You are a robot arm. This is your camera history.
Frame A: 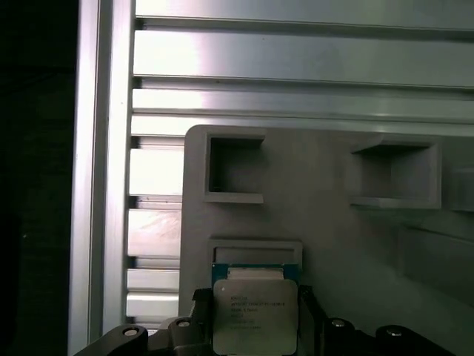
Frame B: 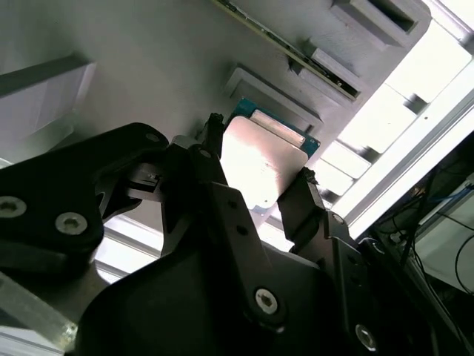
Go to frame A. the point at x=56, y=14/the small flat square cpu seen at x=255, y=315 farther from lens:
point at x=56, y=14
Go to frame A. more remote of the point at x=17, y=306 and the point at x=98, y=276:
point at x=17, y=306
